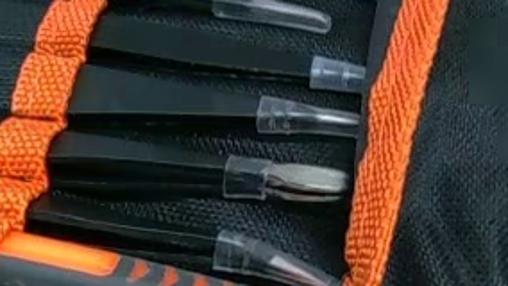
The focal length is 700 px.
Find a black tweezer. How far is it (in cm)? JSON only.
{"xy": [72, 218], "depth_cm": 11.1}
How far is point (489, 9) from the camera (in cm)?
13.7
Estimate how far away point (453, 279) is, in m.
0.107
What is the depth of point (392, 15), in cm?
13.0
